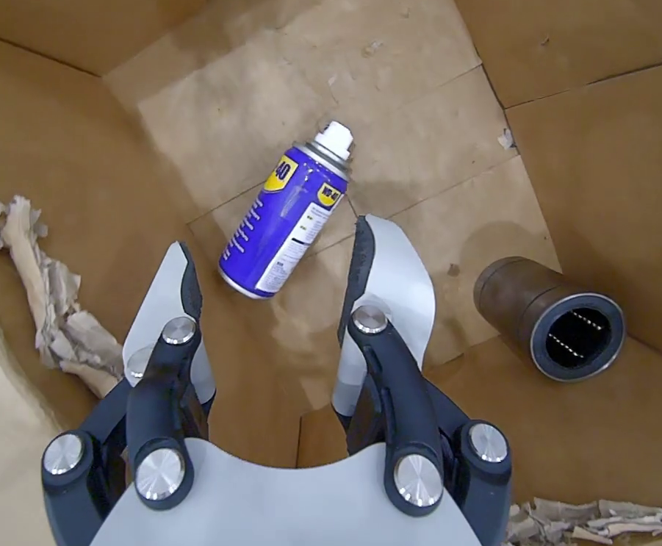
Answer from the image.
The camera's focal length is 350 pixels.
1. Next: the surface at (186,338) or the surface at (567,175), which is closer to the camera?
The surface at (186,338).
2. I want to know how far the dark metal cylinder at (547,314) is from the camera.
188 millimetres.
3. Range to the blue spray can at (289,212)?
198 millimetres.
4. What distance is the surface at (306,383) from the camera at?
283 millimetres.
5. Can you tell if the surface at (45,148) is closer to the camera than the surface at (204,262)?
Yes.
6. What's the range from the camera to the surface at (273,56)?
208 millimetres.
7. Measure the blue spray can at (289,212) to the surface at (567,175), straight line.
157 millimetres.
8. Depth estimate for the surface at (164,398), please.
75 millimetres.
